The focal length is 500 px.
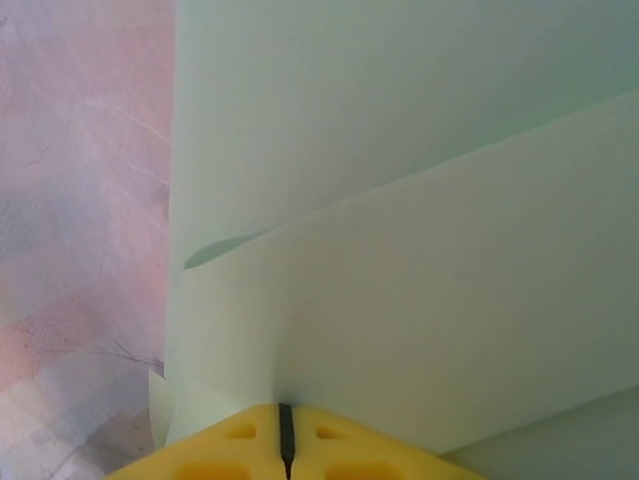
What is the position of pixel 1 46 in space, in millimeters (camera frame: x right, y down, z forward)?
(-69, -42, 104)

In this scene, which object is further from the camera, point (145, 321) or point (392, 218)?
point (145, 321)

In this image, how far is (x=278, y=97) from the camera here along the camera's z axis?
0.220ft

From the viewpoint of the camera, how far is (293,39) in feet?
0.204

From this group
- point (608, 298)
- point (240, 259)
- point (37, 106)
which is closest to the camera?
point (608, 298)

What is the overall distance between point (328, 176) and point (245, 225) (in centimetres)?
1.9

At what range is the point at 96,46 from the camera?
8.5 centimetres

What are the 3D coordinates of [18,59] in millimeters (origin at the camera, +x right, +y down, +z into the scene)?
(-64, -38, 102)

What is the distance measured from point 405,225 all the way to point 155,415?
0.320 ft

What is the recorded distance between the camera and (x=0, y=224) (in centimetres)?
14.4

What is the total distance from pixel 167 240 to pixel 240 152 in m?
0.030

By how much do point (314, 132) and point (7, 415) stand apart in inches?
9.83

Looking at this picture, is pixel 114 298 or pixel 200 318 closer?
pixel 200 318

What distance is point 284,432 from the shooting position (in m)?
0.077

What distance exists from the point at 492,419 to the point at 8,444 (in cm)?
28.5

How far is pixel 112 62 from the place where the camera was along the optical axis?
8.4cm

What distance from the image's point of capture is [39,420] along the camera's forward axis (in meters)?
0.202

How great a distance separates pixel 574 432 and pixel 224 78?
0.064 m

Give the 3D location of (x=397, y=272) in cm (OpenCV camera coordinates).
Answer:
(1.0, 0.4, 6.6)

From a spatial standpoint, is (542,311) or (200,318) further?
(200,318)

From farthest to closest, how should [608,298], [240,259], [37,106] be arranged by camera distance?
[37,106] → [240,259] → [608,298]

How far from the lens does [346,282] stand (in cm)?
7.2

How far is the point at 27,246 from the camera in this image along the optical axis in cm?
13.7
